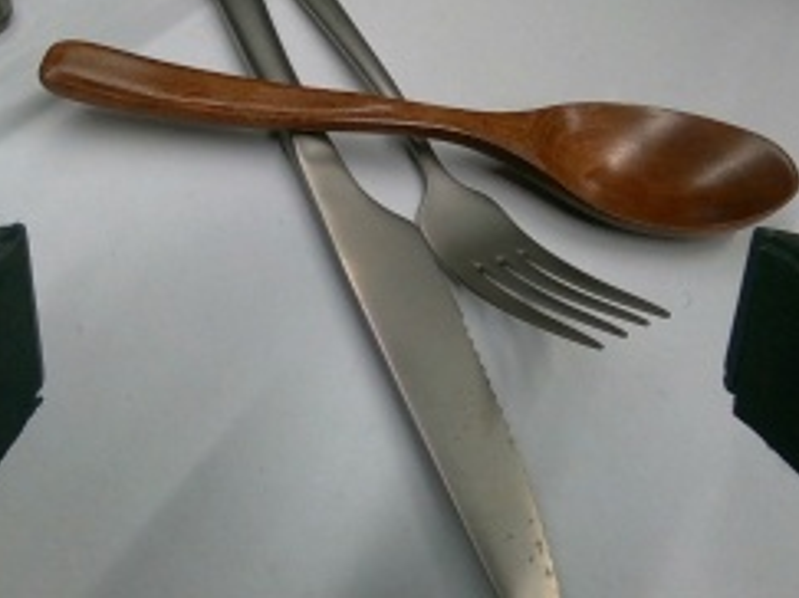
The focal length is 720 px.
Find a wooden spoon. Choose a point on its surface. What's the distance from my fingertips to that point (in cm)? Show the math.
Where the fingertips would meet: pixel (379, 251), depth: about 11.4 cm
Wooden spoon: pixel (412, 119), depth: about 17.3 cm
Ahead = object depth - fingertip depth = 17.3 - 11.4 = 5.9 cm
Right of the fingertips: about 1.3 cm
Down from the fingertips: about -2.8 cm
Total distance = sqrt(ahead^2 + right^2 + down^2) = sqrt(5.9^2 + 1.3^2 + (-2.8)^2) = 6.7 cm
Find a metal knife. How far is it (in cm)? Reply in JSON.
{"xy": [396, 287], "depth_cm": 15.4}
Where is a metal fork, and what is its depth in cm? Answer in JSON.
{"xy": [475, 238], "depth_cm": 16.5}
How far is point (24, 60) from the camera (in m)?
0.195
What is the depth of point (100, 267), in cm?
15.5
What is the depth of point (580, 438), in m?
0.140
